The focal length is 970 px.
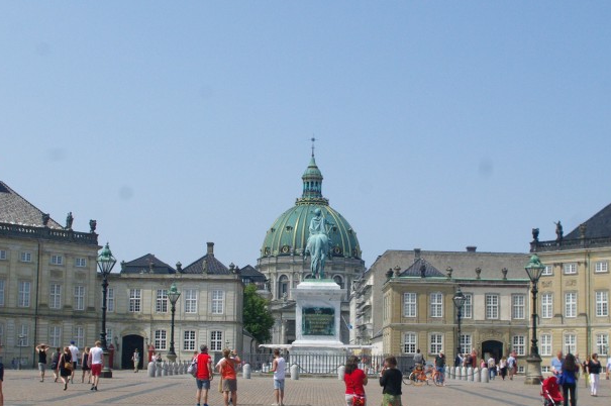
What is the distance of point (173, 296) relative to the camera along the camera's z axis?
5179cm

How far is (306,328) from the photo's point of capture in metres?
51.8

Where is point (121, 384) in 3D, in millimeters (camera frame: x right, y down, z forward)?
(-7745, 7640, 40426)

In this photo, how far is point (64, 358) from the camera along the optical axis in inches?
1337

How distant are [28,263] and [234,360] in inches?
2190

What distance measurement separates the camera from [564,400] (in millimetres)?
25453

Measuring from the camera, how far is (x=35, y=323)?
252ft

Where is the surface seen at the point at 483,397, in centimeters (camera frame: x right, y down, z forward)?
(631, 690, 3383)

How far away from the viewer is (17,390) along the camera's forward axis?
32.3m

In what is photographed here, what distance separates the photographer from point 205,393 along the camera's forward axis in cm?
2541

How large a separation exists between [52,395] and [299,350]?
2197 centimetres

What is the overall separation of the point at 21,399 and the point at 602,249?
5972 cm

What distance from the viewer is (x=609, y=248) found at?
77132 mm

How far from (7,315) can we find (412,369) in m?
36.5

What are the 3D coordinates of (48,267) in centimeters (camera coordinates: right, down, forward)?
(-2085, 525, 7887)

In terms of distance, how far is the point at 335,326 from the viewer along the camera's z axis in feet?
169

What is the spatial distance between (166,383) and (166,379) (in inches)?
231
